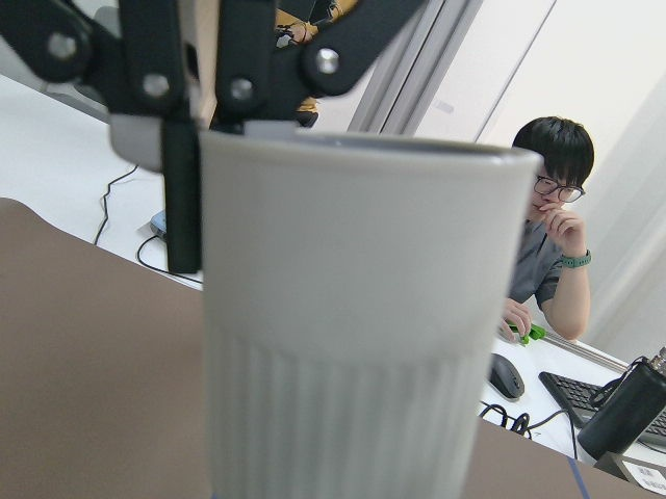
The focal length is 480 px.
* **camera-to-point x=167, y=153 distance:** 11.3 centimetres
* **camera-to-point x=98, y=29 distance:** 10.5 centimetres
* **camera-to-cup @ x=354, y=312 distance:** 10.2 centimetres
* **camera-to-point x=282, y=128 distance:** 11.7 centimetres
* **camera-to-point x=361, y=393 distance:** 10.7 centimetres
